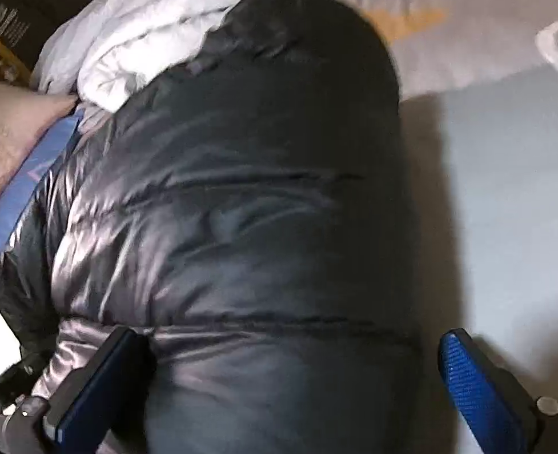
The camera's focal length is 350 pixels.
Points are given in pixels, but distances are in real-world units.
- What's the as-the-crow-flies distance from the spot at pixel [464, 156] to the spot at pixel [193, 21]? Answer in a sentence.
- The spot at pixel [464, 156] and the spot at pixel [193, 21] are 55.1 centimeters apart.
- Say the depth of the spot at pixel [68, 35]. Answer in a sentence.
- Relative to the camera, the spot at pixel [68, 35] sits at a depth of 70.1 centimeters.
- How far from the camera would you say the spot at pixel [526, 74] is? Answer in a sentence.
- Along the camera's viewing axis, the spot at pixel [526, 74] is 16.6 centimeters out.
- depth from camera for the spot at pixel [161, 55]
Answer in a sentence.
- The camera is separated from the spot at pixel [161, 55] by 58.4 centimeters.
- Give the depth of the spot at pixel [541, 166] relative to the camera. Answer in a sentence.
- The scene depth at the spot at pixel [541, 166] is 13.1 centimeters.
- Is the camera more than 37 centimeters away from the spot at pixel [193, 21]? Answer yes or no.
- Yes.
